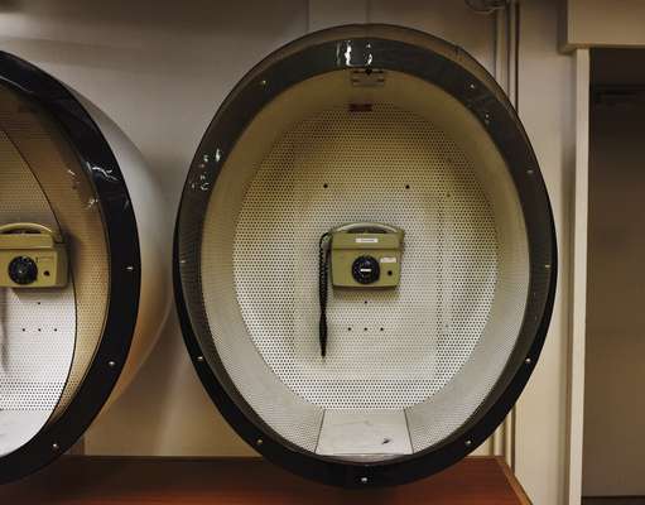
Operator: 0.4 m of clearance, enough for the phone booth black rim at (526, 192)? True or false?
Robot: False.
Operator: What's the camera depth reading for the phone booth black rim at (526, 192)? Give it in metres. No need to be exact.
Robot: In camera coordinates, the phone booth black rim at (526, 192) has a depth of 1.8 m.
